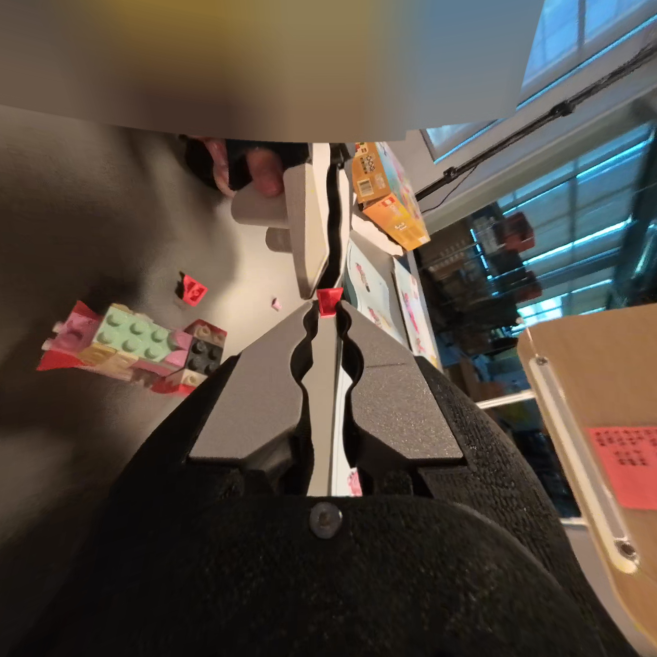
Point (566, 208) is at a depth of 4.016 metres.
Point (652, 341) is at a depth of 0.342 metres.
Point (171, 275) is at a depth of 0.168 metres.
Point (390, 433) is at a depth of 0.070 metres.
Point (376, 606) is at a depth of 0.041 metres.
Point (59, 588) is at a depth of 0.095 metres.
